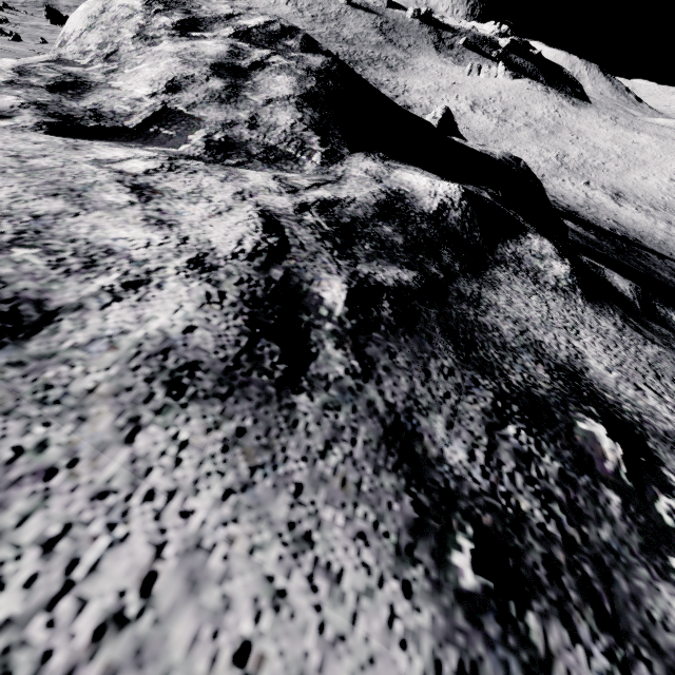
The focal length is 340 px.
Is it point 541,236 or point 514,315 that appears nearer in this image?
point 514,315

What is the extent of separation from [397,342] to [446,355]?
265 mm

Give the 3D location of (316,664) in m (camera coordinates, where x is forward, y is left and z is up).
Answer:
(0.65, 0.04, -0.63)

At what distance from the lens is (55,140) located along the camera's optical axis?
2305mm

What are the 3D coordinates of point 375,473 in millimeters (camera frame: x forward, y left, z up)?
(1036, -118, -416)

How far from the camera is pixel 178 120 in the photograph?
10.3 feet

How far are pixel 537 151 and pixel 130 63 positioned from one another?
5195 centimetres

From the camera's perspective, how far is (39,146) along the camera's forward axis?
2.16 metres

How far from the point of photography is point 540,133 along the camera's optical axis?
48094mm

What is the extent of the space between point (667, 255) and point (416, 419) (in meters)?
26.7

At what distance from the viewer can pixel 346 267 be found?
5.90ft

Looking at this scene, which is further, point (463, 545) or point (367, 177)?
point (367, 177)

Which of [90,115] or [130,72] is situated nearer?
[90,115]

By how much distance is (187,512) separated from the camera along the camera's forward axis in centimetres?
79

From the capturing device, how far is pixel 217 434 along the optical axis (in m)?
0.95

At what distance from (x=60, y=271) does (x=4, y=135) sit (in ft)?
6.12

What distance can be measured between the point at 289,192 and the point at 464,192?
5.75 feet

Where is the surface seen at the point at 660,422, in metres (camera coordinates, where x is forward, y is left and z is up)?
(1.70, -1.62, -0.43)

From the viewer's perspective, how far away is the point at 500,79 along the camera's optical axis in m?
63.0

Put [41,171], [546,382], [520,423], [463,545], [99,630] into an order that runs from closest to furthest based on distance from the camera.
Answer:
1. [99,630]
2. [463,545]
3. [520,423]
4. [546,382]
5. [41,171]

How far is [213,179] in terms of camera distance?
2150 mm

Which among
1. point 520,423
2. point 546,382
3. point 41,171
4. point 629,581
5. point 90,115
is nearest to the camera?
point 629,581

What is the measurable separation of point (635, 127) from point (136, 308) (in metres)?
77.6
